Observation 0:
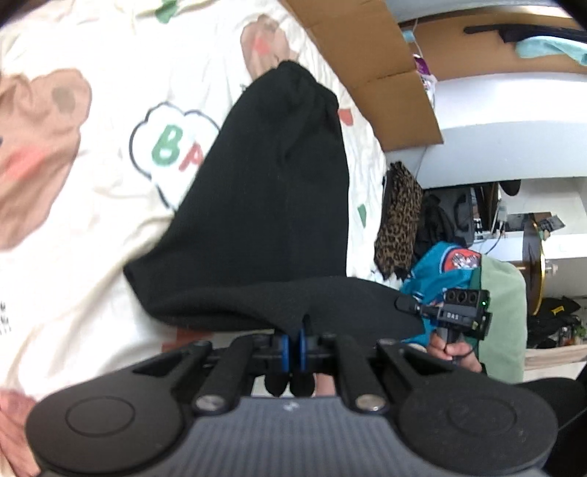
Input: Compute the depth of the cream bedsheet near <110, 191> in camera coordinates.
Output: ~17.6 centimetres
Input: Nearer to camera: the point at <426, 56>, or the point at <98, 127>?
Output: The point at <98, 127>
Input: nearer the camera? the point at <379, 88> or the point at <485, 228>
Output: The point at <379, 88>
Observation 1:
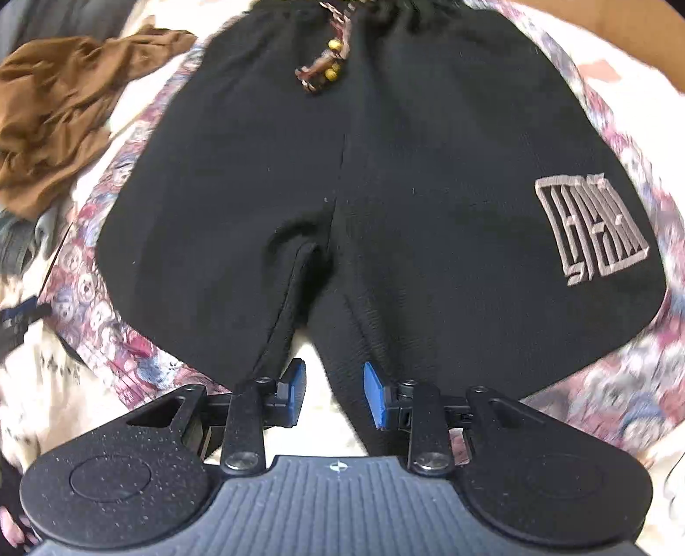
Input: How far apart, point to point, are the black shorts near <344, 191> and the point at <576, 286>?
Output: ~18.5 centimetres
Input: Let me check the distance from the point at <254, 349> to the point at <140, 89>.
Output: ~44.8 centimetres
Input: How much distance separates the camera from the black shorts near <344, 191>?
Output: ~23.4 centimetres
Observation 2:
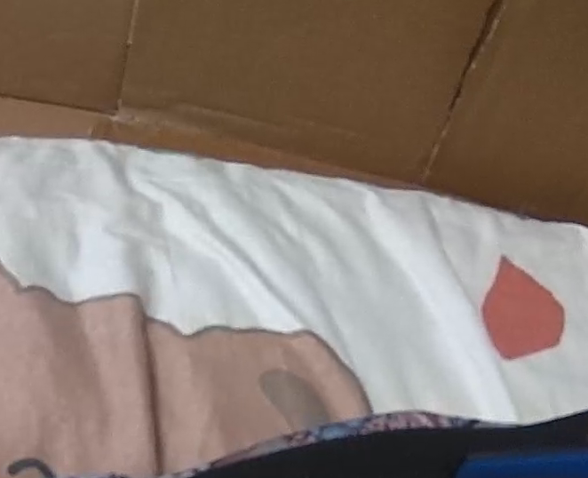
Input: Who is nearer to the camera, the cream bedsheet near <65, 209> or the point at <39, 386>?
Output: The point at <39, 386>
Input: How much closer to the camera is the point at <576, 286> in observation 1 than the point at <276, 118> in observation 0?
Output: 12.9 centimetres
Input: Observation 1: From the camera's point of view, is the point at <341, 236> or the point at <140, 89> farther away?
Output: The point at <140, 89>
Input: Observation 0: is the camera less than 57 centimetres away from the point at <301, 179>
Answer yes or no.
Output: Yes
